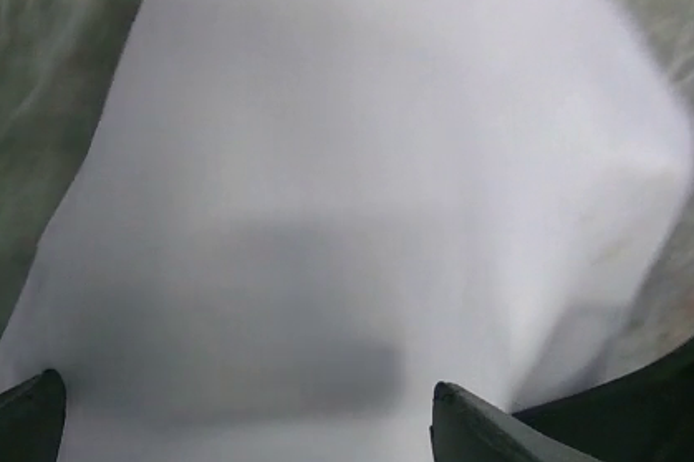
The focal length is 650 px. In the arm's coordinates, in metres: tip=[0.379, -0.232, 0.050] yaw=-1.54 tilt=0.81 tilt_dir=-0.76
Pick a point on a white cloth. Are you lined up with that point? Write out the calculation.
White cloth: pixel (390, 168)
Spot straight below the gripper: (200, 364)
Error right in the picture ≈ 0.059 m
Error up in the picture ≈ 0.045 m
Picture right, in the arm's axes = (cos(yaw), sin(yaw)) = (cos(-1.54), sin(-1.54)) = (0.031, -1.000)
Picture up, in the arm's axes = (-sin(yaw), cos(yaw)) = (1.000, 0.031)
Move = error right × picture right + error up × picture up = 0.059 × (0.031, -1.000) + 0.045 × (1.000, 0.031) = (0.047, -0.058) m
Target = tip + move = (0.379, -0.232) + (0.047, -0.058) = (0.426, -0.290) m
Length of the move = √(0.047² + (-0.058)²) = 0.075 m
Lined up (within 0.02 m)? 0.075 ≥ 0.02, so no
